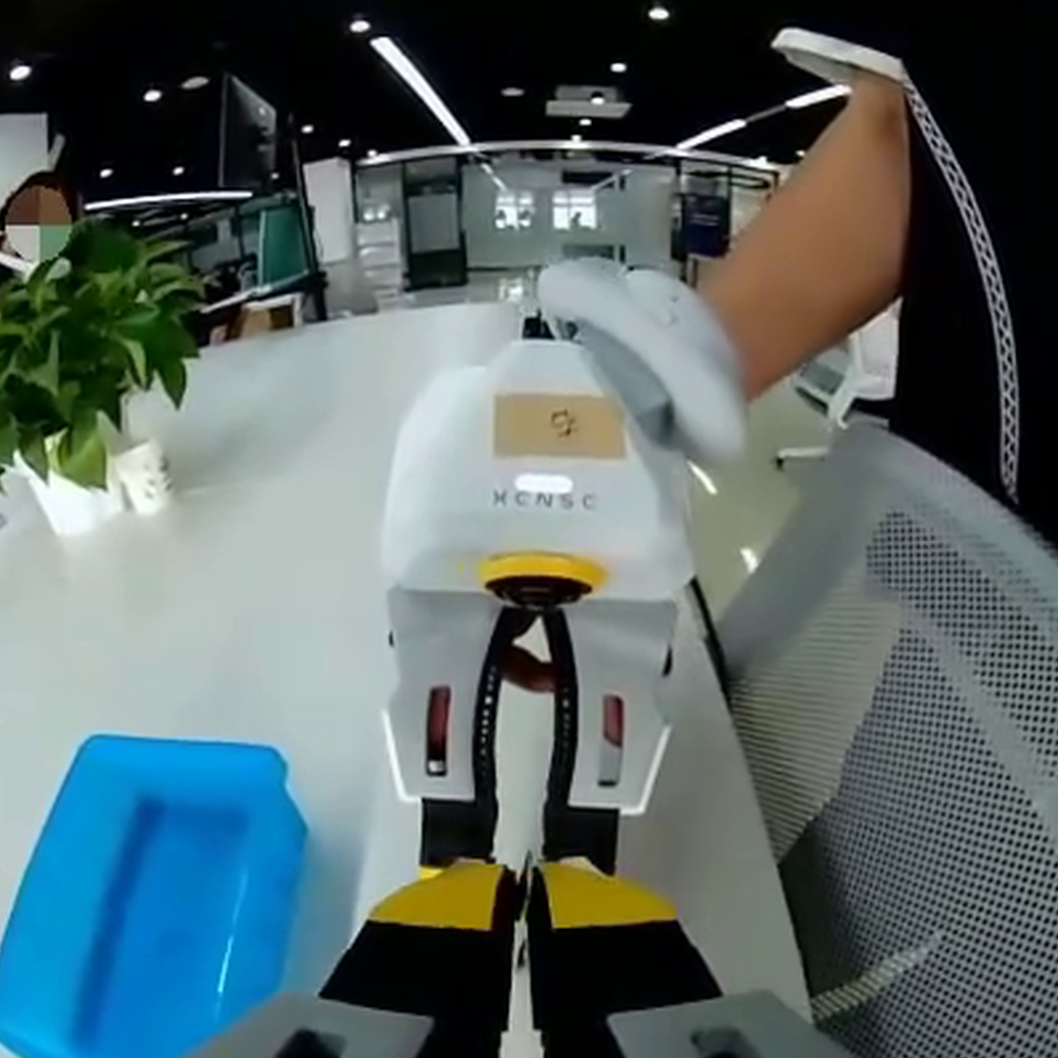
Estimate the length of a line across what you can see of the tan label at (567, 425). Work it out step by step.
Actual size ≈ 2.4 cm
Edges: (494, 425), (621, 425)
Apparent size = 621 - 494 = 127 px
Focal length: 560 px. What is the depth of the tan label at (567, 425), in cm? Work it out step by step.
Depth = focal length × actual size / apparent size = 560 × 2.4 / 127 = 10.6 cm
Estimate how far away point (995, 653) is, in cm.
17.1
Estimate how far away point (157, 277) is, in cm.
41.1
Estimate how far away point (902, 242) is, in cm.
17.9
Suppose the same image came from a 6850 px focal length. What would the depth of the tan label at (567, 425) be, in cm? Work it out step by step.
Depth = focal length × actual size / apparent size = 6850 × 2.4 / 127 = 129.4 cm
